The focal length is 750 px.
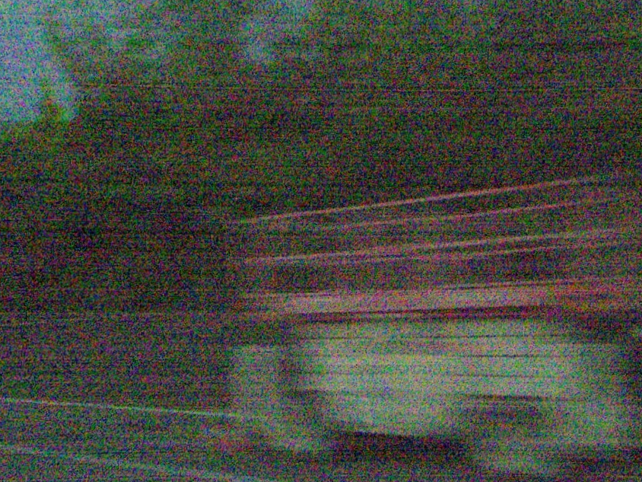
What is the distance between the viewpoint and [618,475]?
7540 millimetres

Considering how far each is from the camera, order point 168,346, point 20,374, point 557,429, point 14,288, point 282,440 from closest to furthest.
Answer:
1. point 557,429
2. point 282,440
3. point 168,346
4. point 20,374
5. point 14,288

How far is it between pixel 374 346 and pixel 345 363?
429 millimetres

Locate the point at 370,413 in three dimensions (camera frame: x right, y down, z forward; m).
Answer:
(0.57, 1.91, 8.53)

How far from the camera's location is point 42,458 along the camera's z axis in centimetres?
988

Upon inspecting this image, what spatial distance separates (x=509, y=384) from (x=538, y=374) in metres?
0.36

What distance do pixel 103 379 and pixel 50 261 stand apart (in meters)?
6.65

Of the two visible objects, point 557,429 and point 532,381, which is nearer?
point 557,429

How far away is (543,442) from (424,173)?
281 inches

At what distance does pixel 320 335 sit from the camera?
31.6ft

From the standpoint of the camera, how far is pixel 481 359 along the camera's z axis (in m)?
8.21

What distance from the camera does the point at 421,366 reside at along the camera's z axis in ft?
26.5

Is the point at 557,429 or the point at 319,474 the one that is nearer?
the point at 557,429

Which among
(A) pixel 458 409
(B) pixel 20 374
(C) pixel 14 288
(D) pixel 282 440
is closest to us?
(A) pixel 458 409

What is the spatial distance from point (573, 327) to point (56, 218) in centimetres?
1824

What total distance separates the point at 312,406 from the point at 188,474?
5.19 feet

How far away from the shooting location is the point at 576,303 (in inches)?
288

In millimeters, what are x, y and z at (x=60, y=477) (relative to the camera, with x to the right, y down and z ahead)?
(-2838, 2513, 8516)

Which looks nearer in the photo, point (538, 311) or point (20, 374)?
point (538, 311)

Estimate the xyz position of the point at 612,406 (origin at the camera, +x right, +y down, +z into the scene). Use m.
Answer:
(3.39, 1.83, 8.19)

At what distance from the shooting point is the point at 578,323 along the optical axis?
27.5ft

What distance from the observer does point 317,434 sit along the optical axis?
350 inches

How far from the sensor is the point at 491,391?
8.11 m
